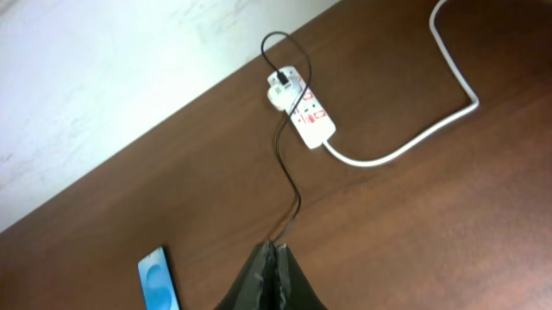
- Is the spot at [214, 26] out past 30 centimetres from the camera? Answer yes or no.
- yes
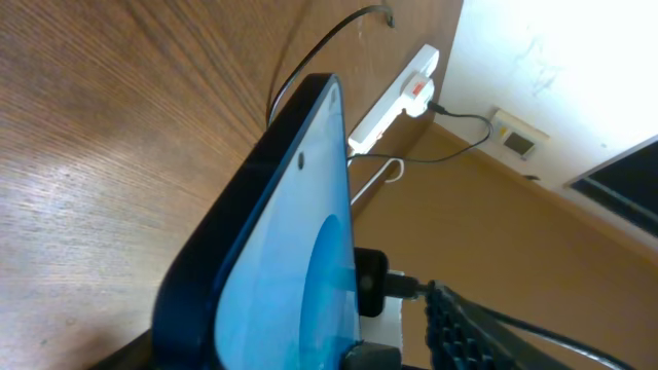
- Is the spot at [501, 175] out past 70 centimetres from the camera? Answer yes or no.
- yes
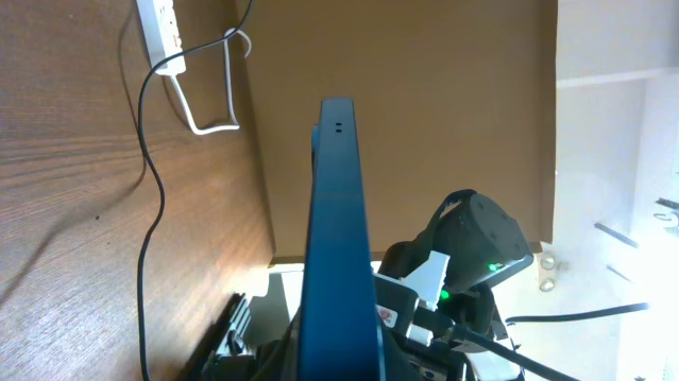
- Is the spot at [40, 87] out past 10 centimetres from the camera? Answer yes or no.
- yes
